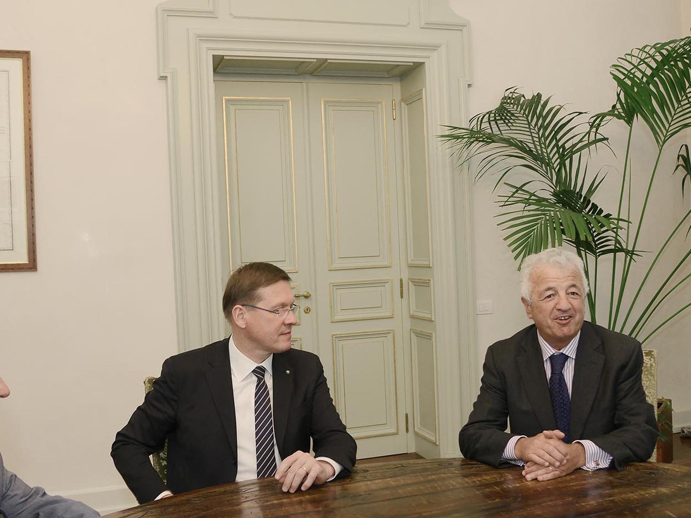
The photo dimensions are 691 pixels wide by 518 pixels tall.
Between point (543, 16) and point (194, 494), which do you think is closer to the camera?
point (194, 494)

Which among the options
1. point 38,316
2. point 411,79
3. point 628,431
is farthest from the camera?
point 411,79

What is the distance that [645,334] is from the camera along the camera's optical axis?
5.67 metres

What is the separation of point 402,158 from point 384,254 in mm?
669

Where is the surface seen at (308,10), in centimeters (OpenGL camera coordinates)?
(-22, 150, -490)

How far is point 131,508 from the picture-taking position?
2.19 meters

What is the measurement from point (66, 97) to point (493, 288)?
287cm

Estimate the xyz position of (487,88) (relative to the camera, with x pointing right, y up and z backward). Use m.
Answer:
(0.94, 1.13, -5.29)

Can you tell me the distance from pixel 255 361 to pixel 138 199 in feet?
7.29

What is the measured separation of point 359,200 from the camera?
5.49m

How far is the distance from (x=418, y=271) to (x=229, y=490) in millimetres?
3347

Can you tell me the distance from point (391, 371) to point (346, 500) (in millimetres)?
3506

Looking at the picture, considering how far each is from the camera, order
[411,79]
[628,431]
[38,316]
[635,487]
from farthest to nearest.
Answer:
[411,79], [38,316], [628,431], [635,487]

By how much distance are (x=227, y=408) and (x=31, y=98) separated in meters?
2.66

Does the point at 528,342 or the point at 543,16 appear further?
the point at 543,16

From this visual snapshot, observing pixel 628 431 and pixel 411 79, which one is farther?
pixel 411 79

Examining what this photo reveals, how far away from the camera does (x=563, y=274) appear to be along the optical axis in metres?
2.74

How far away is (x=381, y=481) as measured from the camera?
88.0 inches

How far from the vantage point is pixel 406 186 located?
18.1 ft

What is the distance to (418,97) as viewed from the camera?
5.29 m

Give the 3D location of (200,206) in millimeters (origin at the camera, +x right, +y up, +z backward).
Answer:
(-835, 304, -4705)

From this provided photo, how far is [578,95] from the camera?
18.0ft

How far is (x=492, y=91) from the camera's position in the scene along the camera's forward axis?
530 cm
